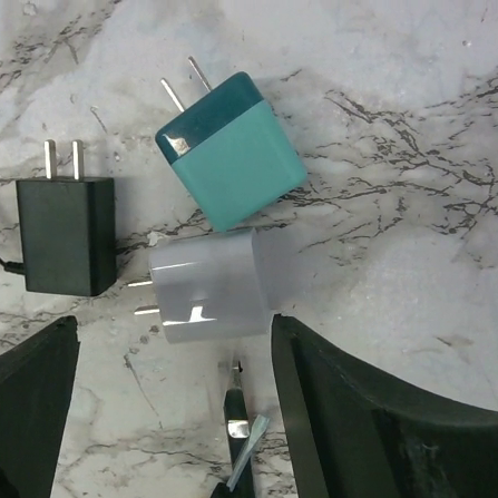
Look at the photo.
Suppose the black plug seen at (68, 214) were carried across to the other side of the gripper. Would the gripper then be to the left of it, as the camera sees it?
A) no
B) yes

B

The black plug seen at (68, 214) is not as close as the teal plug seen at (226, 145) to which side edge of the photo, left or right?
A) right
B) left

A

